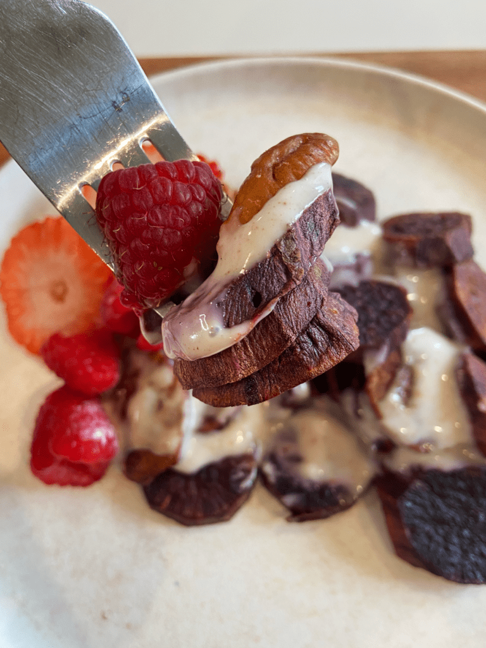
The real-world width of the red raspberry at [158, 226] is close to 0.02 m.
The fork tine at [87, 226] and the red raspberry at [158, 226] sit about 0.02 m from each other.
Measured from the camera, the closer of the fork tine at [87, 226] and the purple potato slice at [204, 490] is the fork tine.
